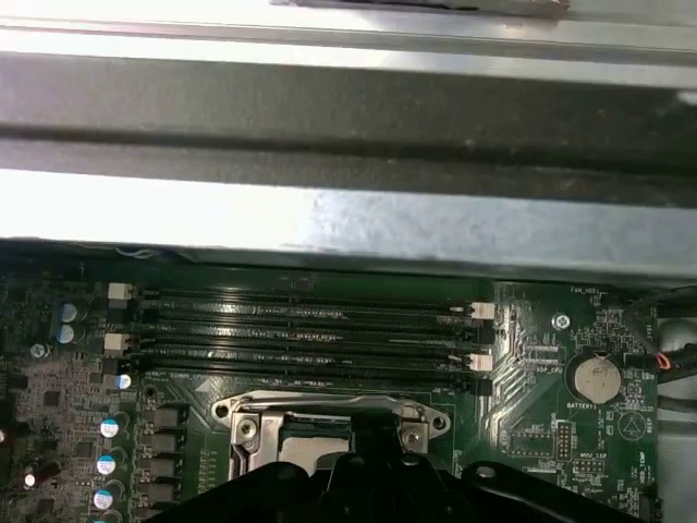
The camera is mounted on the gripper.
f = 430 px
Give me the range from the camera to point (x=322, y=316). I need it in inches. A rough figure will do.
7 inches
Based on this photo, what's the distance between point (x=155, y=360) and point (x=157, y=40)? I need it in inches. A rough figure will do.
7 inches
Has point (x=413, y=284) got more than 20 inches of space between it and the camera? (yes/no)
No
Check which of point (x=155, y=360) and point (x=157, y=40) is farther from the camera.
Point (x=157, y=40)
